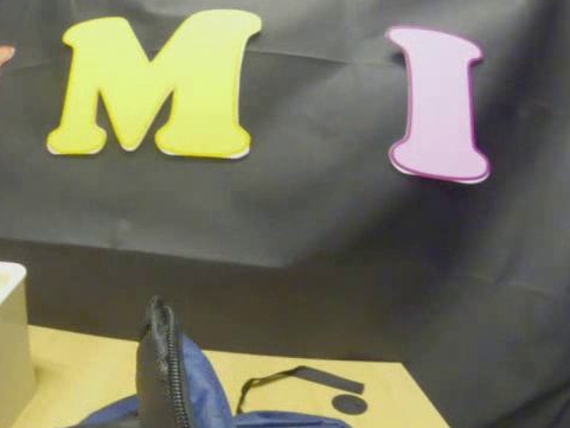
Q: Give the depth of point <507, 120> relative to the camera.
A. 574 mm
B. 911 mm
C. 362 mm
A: A. 574 mm
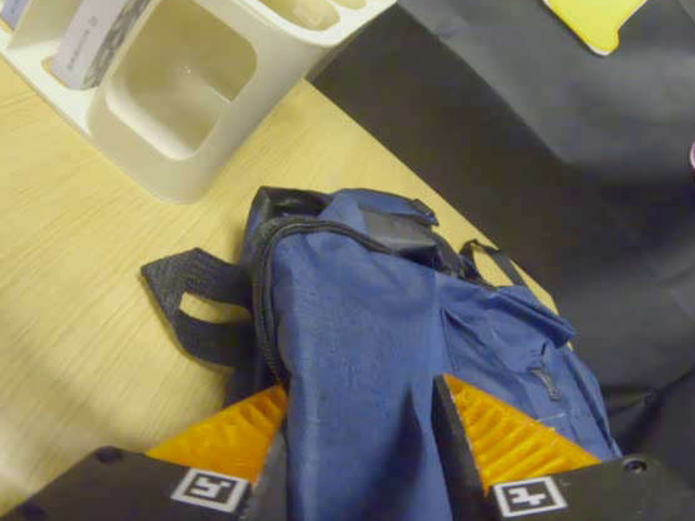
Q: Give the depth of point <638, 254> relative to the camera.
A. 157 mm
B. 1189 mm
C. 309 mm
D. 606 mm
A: D. 606 mm
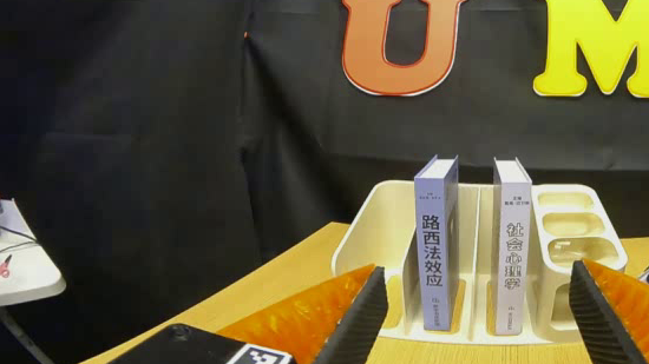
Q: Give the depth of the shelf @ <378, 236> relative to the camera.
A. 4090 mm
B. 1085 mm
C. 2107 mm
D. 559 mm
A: D. 559 mm
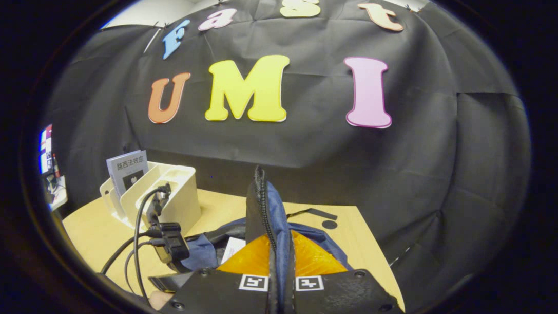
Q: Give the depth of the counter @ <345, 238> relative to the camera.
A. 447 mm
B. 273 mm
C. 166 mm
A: A. 447 mm
